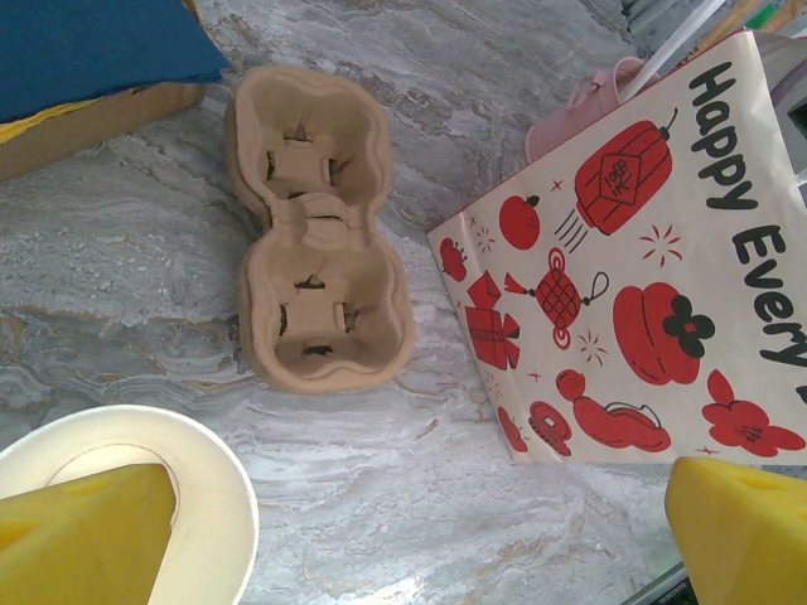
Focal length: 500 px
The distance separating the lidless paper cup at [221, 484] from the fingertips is 132 millimeters.
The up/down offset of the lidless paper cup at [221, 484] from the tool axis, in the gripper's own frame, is 77 millimeters down.
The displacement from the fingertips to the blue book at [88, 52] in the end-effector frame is 173 millimeters to the left, 80 millimeters up and 219 millimeters forward.
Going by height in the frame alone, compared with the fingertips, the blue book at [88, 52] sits higher.
